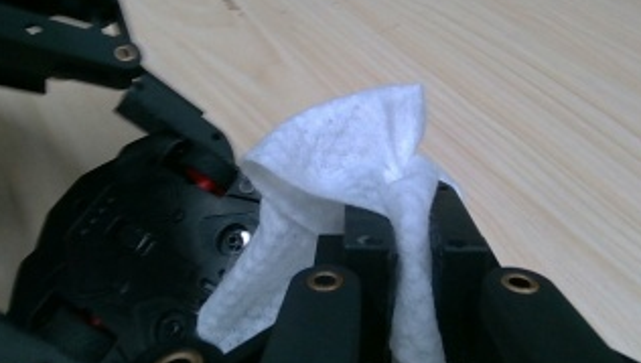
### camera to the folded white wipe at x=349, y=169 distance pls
Approximately 9.1 centimeters

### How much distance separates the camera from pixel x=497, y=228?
Approximately 17.3 centimeters

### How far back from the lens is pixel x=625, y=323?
Approximately 14.8 centimeters

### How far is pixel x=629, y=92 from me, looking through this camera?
Approximately 22.9 centimeters

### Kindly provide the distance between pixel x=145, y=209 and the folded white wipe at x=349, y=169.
Approximately 7.2 centimeters

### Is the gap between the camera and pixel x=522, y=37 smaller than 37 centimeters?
Yes

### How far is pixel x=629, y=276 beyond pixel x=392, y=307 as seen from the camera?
Approximately 8.2 centimeters

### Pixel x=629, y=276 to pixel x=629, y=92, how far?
Approximately 12.2 centimeters

